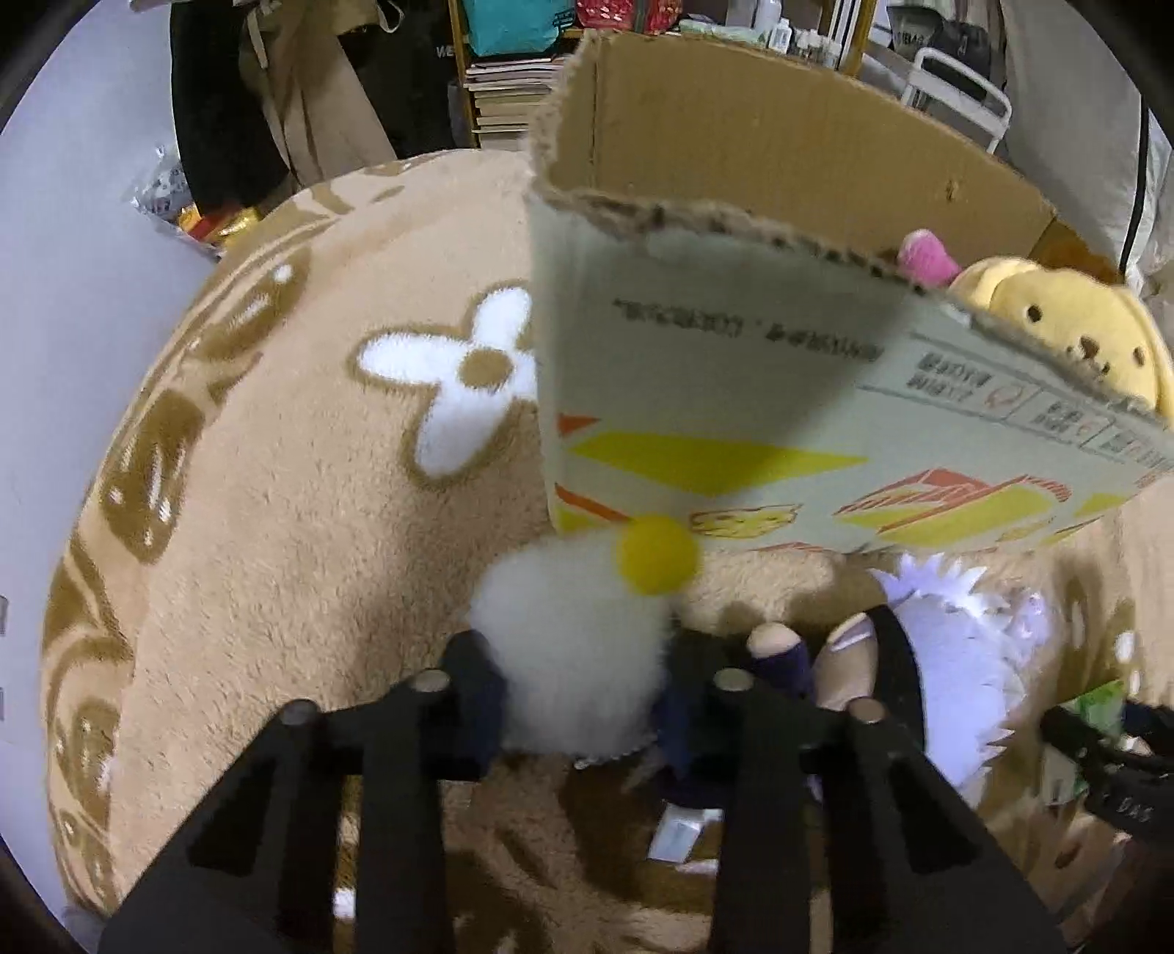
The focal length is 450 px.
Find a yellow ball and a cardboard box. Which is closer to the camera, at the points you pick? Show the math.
Yellow ball: at (659, 555), depth ~ 10.3 cm
Cardboard box: at (734, 381), depth ~ 5.8 cm
Depths: 5.8 < 10.3
Closer: cardboard box
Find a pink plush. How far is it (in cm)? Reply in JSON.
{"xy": [926, 257], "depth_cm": 13.4}
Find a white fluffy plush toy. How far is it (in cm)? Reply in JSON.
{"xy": [572, 645], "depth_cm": 9.2}
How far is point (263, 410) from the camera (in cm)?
16.1
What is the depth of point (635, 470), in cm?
8.6
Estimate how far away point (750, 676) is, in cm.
7.9
